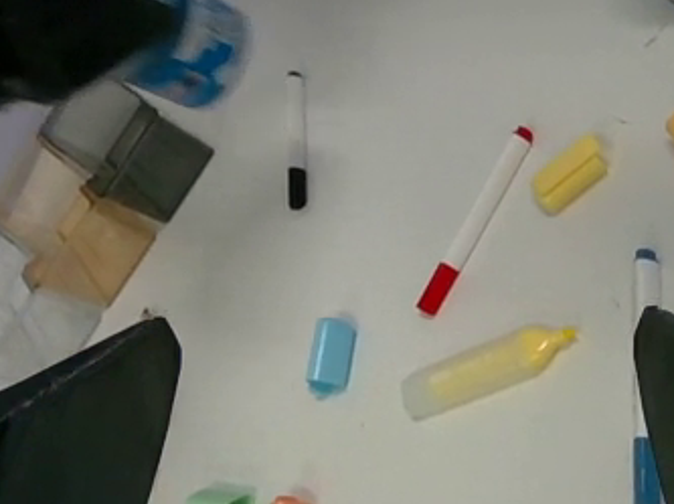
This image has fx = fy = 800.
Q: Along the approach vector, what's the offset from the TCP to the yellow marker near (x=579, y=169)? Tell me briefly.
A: About 0.22 m.
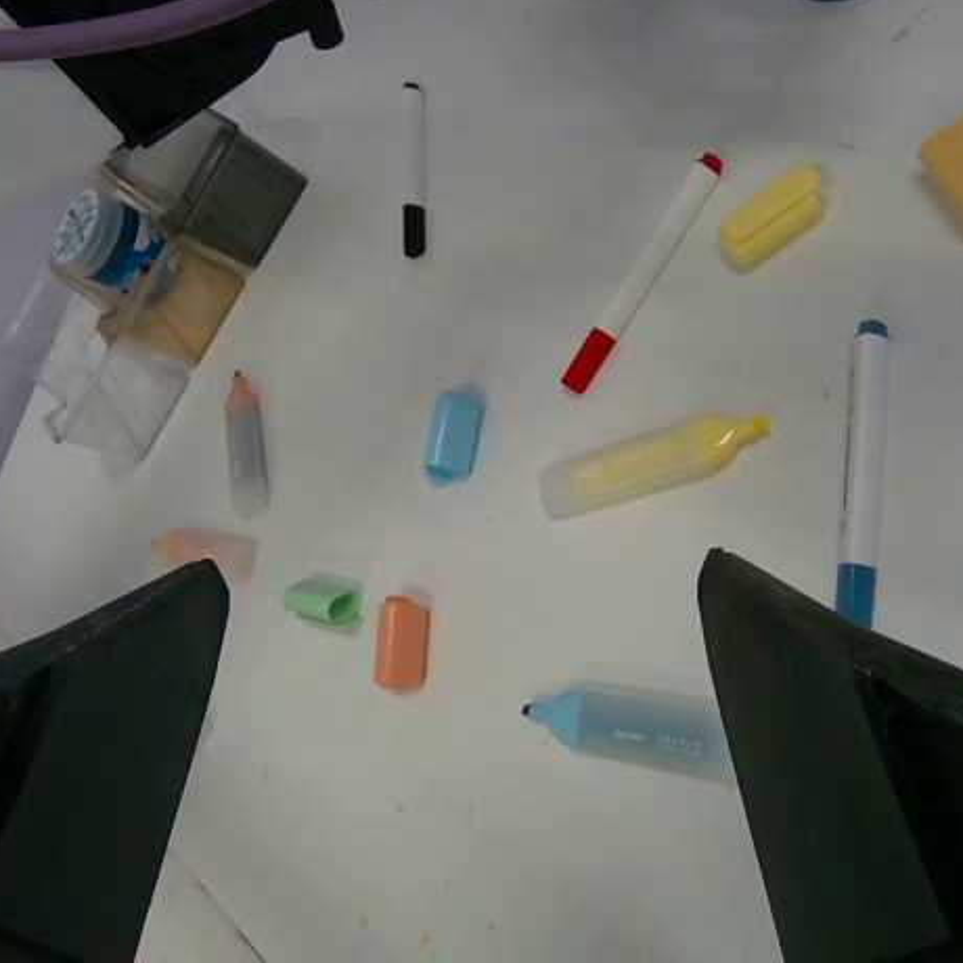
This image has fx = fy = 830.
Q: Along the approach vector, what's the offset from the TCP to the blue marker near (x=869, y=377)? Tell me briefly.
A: About 0.14 m.
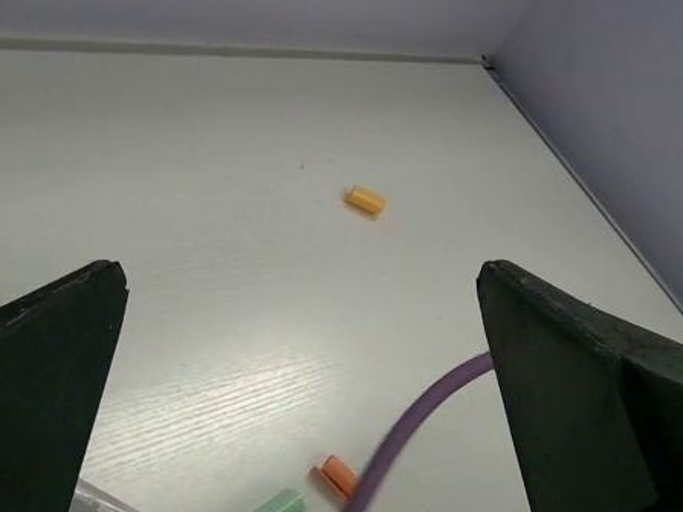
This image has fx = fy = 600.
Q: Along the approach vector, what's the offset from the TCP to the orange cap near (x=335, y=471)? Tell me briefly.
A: About 0.05 m.
